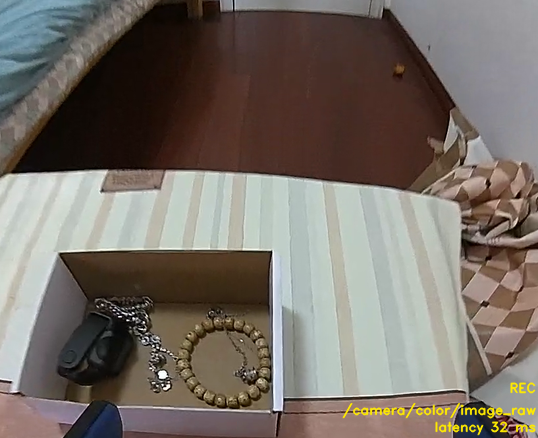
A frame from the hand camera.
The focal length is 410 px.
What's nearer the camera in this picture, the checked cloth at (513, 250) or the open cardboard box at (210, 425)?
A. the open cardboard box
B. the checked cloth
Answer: A
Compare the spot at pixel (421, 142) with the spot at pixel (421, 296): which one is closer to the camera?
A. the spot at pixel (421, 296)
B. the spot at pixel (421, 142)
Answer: A
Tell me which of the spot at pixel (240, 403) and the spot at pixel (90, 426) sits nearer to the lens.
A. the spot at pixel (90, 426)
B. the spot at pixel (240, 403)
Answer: A
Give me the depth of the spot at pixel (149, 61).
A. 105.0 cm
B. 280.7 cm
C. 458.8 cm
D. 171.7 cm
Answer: D
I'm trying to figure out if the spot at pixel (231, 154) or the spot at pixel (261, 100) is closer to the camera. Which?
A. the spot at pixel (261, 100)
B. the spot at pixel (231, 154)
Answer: B
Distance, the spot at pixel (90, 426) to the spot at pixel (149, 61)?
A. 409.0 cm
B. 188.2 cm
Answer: B
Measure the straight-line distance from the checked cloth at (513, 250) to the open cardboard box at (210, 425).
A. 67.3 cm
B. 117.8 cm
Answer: A
